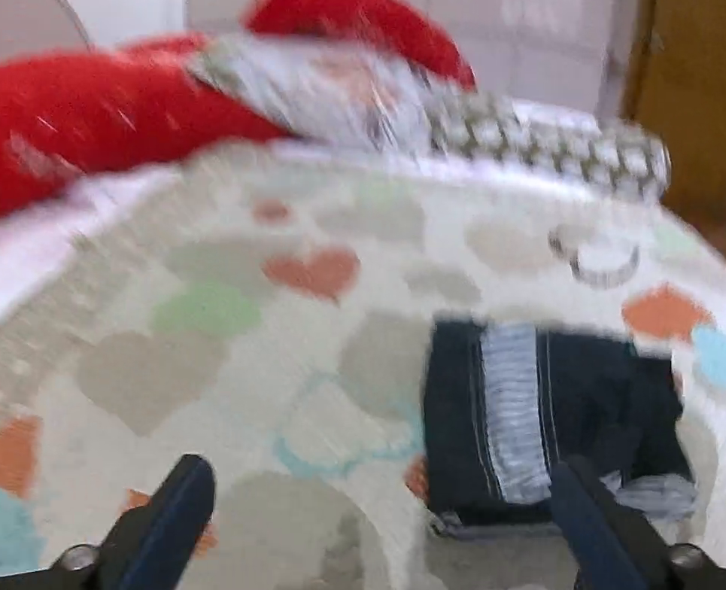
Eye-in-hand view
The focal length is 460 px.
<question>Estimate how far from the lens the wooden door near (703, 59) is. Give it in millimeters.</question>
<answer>2013 millimeters</answer>
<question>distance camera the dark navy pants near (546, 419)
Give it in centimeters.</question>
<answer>23.7 centimeters</answer>
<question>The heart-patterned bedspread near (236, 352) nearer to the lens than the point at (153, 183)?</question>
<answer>Yes</answer>
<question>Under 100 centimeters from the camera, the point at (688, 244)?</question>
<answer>Yes</answer>
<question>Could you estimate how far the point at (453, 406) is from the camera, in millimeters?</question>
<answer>268 millimeters</answer>
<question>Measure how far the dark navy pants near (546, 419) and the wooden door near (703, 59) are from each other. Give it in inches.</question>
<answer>121.5 inches</answer>
